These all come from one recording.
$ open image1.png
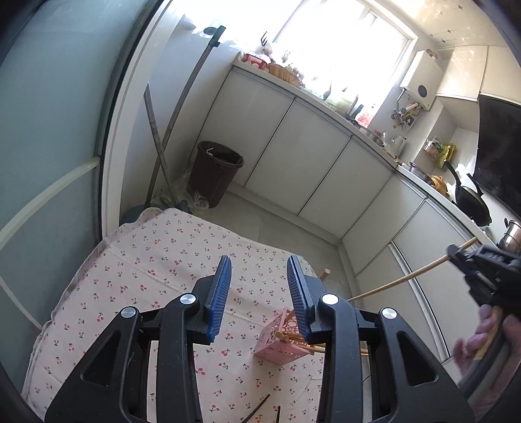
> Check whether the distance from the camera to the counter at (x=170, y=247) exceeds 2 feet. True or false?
false
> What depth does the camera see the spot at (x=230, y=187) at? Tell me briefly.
The depth is 4.2 feet.
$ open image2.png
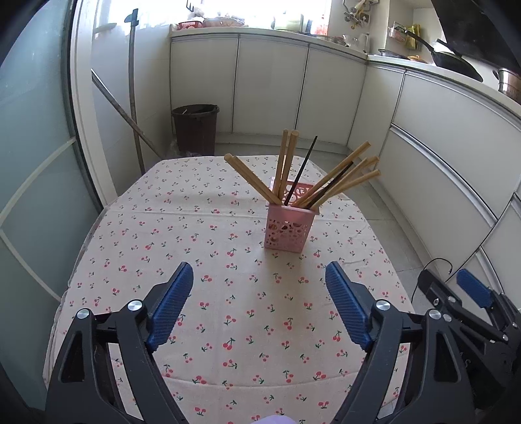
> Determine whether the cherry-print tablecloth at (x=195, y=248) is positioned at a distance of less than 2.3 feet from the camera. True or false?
true
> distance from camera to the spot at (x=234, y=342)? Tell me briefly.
About 0.7 feet.
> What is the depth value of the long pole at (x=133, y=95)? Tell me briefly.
About 1.6 feet.
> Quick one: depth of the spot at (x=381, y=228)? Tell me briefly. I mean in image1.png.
3.4 feet.
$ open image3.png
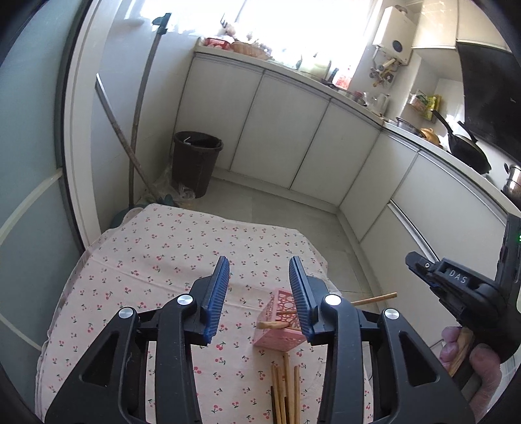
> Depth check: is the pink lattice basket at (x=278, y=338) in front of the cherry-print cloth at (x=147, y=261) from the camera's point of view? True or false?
true
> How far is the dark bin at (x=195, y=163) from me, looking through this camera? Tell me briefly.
2.9 feet from the camera.
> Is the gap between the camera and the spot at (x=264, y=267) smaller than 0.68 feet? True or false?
false
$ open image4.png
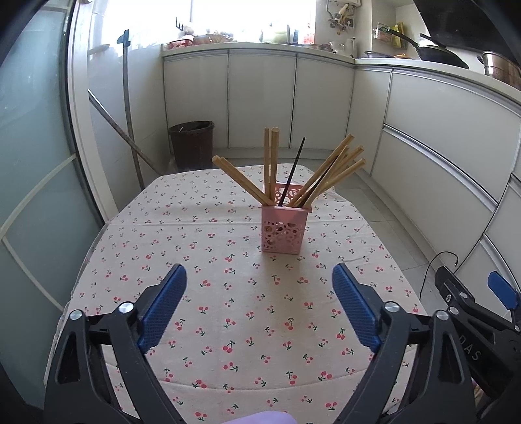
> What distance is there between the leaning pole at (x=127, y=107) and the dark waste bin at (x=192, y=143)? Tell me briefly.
roughly 1.4 feet
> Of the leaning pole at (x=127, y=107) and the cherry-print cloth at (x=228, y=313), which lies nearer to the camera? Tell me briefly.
The cherry-print cloth is closest.
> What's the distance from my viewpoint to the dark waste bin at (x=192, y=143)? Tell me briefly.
About 3.1 feet.
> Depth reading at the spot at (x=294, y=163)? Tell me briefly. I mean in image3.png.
I'd estimate 3.9 feet.
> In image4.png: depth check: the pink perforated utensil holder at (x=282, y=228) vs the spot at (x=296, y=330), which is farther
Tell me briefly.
The pink perforated utensil holder at (x=282, y=228) is the farther one.
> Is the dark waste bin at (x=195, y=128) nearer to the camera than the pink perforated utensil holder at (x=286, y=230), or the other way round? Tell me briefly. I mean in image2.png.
The nearer one is the pink perforated utensil holder.
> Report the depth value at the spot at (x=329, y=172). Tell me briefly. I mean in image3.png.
About 4.0 feet.
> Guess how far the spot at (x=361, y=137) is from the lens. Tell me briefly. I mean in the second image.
The camera is 3.7 feet from the spot at (x=361, y=137).
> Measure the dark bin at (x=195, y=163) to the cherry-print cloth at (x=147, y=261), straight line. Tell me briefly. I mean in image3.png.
Straight line: 2.0 feet.
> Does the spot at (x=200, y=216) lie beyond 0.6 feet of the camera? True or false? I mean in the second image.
true
